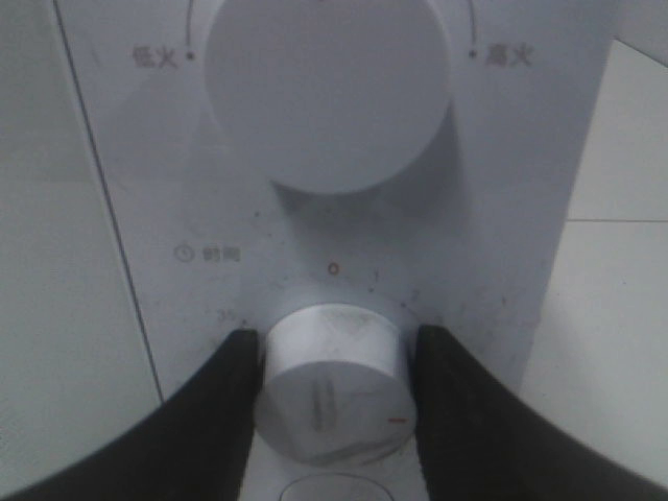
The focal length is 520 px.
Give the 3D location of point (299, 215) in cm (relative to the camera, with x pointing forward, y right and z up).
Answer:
(10.6, -0.7, 0.3)

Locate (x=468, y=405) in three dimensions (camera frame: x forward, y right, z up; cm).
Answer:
(8.3, 2.1, -2.8)

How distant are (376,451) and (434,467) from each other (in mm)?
22

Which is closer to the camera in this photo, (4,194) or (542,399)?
(4,194)

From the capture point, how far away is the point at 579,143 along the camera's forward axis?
0.10 meters

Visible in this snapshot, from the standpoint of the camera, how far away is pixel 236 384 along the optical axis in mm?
91

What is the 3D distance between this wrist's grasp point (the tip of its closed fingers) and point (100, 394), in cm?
6.4

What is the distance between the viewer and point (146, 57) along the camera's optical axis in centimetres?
9.1

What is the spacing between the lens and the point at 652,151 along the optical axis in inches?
19.64

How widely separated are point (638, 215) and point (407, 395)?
0.36 m

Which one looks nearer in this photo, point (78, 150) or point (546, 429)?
point (546, 429)

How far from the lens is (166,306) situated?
0.12 m

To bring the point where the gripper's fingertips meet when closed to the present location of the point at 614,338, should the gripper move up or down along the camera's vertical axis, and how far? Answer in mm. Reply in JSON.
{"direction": "down", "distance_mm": 28}

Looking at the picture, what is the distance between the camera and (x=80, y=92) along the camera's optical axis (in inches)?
3.72

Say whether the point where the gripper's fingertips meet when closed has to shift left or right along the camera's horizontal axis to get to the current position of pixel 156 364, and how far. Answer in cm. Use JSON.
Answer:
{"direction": "left", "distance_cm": 4.4}

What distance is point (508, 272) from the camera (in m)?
0.11

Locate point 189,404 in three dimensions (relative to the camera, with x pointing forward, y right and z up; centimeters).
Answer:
(8.3, -2.3, -2.8)

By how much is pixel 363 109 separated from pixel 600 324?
0.28 meters

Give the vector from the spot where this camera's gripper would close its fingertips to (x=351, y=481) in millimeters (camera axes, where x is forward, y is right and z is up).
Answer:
(32, 5, -42)

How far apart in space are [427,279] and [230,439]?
0.05 meters

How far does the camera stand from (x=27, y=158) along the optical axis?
0.335ft

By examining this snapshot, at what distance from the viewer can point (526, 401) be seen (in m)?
0.25

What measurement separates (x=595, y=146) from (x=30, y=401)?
512 mm

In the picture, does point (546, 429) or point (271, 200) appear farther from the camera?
point (271, 200)

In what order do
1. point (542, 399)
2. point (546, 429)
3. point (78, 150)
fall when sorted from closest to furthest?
1. point (546, 429)
2. point (78, 150)
3. point (542, 399)

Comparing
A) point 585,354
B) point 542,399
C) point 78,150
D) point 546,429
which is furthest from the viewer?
point 585,354
